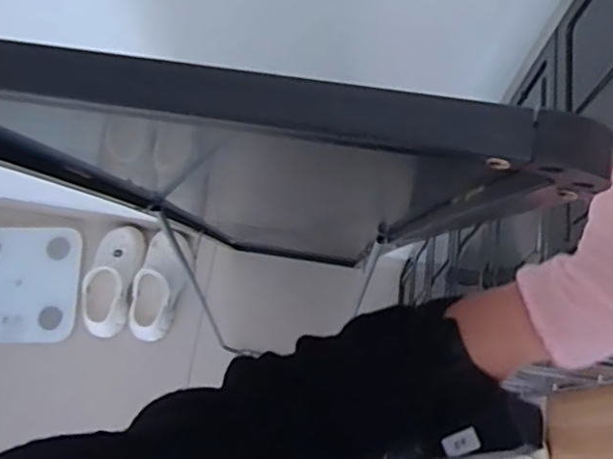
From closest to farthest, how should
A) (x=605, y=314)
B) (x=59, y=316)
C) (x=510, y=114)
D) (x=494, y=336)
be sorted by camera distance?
(x=510, y=114) < (x=605, y=314) < (x=494, y=336) < (x=59, y=316)

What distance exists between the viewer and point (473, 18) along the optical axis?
69.5 centimetres

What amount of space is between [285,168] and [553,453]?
821 millimetres

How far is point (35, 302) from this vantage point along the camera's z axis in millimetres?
1430

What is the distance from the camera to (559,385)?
1.192 meters

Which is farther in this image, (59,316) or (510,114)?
(59,316)

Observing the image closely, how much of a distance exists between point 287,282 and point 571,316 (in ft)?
4.101

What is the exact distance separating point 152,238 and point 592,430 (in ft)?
3.319

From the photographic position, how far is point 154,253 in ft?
4.831

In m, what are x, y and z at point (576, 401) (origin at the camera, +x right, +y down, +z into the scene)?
(0.541, 0.345, 1.273)

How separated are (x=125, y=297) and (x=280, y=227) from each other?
16.99 inches

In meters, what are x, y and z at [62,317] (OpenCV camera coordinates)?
(-0.551, 0.199, 1.433)

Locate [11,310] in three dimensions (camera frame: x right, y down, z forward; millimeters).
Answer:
(-660, 180, 1420)

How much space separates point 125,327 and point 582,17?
1166 mm

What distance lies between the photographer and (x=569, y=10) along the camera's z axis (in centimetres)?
60.0

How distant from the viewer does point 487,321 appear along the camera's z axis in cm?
36.5

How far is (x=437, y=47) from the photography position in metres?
0.739

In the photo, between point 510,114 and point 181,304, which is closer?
point 510,114

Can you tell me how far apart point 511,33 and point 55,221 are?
3.854 ft

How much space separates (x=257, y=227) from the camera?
4.054ft

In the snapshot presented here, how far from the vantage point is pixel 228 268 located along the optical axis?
60.07 inches

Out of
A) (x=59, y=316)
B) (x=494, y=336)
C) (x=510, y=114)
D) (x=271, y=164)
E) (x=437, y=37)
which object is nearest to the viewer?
(x=510, y=114)

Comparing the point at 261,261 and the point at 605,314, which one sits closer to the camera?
the point at 605,314
